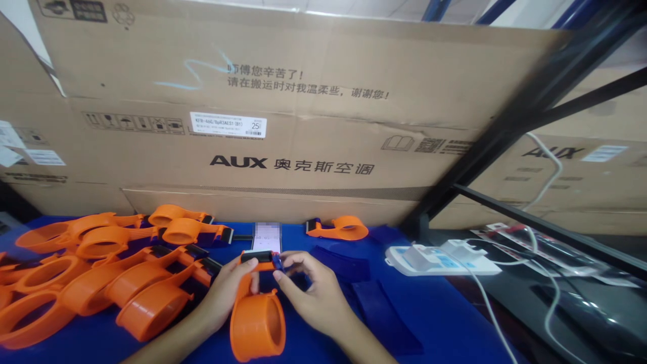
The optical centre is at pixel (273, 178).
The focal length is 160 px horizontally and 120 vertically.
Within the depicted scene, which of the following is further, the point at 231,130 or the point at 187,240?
the point at 187,240

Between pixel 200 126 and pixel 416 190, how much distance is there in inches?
22.85

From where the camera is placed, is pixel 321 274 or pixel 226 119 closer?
pixel 321 274

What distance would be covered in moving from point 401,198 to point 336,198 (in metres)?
0.186

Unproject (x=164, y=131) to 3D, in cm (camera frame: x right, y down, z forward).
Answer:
(-22.0, -12.6, 32.5)

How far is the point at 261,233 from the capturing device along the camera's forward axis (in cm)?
45.7

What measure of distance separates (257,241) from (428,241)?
0.501m

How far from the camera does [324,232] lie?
1.473 ft

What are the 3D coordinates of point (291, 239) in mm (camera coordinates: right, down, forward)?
(48, 220, 443)

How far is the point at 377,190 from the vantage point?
0.438 metres

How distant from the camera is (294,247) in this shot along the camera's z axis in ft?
1.368

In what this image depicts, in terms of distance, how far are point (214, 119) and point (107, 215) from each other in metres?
0.461

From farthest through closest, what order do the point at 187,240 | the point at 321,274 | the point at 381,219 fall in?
the point at 381,219, the point at 187,240, the point at 321,274

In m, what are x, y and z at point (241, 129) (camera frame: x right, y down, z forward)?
(-0.067, -0.129, 0.326)

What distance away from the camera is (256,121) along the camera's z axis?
12.38 inches

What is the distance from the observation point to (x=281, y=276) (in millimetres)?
257

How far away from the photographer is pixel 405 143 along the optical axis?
34.9 cm

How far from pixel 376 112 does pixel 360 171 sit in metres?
0.169

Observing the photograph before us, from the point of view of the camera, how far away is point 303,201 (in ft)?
1.517

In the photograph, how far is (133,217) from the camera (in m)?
0.463

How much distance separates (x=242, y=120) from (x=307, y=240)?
423mm

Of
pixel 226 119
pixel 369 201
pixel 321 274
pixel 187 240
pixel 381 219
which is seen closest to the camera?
pixel 321 274

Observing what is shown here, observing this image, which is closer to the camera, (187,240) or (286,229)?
(187,240)
